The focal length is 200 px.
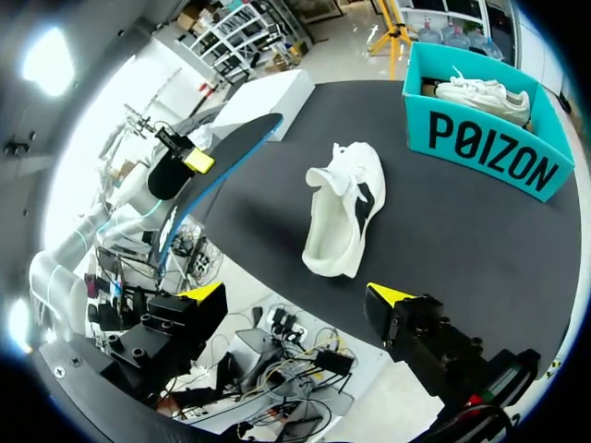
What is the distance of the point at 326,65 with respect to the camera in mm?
2054

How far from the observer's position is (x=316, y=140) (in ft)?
1.716

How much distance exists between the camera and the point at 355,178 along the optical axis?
328 mm

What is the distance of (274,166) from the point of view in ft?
1.864

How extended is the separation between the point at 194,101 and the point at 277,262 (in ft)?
16.400

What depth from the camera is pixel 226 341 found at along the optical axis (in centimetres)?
132.4

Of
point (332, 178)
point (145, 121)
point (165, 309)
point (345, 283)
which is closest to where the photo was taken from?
point (165, 309)

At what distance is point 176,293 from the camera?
5.620 feet

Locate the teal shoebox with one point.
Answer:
(480, 149)

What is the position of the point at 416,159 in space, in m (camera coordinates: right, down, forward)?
(0.265, -0.130, 0.360)

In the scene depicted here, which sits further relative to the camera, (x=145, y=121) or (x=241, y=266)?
(x=145, y=121)

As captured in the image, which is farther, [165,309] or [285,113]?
[285,113]

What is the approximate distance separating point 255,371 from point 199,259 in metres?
1.275

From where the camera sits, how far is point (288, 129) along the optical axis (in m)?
0.603

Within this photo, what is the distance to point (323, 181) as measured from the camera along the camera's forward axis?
301 mm

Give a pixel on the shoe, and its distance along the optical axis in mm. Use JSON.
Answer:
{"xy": [346, 217], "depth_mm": 319}

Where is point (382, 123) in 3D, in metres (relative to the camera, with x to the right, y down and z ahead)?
(0.224, -0.248, 0.434)

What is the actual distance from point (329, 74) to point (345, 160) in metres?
2.324

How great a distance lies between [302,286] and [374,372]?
0.814 m
